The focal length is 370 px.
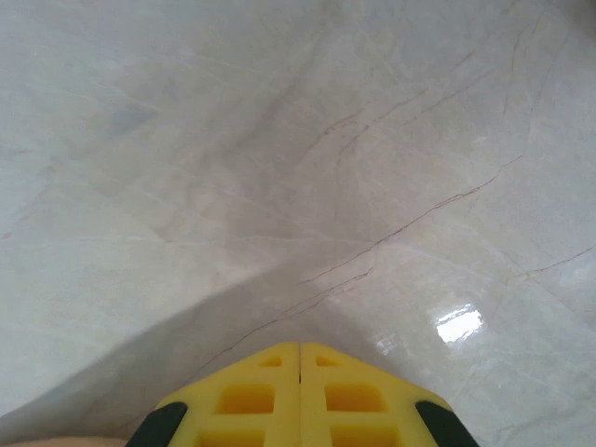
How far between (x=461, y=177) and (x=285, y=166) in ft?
0.17

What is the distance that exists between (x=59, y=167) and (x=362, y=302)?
0.10 m

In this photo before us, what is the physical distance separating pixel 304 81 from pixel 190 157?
0.127ft

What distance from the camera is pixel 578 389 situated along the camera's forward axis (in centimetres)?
12.3

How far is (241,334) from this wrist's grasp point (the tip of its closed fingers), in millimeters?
33

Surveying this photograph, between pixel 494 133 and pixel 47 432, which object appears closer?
pixel 494 133

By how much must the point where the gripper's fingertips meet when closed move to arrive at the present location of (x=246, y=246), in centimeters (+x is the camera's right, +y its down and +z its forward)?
(-1.6, -2.8, 2.0)

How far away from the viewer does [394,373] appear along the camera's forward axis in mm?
123

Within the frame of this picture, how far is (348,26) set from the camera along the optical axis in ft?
0.31

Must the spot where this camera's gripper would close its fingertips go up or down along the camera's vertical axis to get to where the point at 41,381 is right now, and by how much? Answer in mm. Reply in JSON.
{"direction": "down", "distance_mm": 20}

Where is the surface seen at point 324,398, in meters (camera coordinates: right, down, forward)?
(0.006, 0.031, 0.065)

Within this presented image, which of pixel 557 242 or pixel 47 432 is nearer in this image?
pixel 557 242

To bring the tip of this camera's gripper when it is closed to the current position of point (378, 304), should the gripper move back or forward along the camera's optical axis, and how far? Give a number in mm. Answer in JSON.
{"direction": "forward", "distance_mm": 24}

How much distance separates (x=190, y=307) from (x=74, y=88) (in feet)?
0.24

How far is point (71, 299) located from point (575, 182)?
0.16 metres

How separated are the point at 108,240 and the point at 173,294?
0.03m

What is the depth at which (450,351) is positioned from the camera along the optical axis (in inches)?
4.74

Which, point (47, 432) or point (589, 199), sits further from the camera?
point (47, 432)

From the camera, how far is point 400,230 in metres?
0.11

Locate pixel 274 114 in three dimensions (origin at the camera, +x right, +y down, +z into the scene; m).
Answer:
(-0.005, -0.031, 0.102)

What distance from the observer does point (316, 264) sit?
0.372 ft

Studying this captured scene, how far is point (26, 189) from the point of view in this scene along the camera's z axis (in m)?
0.11

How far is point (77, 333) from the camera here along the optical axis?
122 millimetres

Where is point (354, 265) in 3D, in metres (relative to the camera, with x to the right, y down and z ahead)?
(0.019, 0.013, 0.113)

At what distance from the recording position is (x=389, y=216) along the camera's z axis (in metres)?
0.11
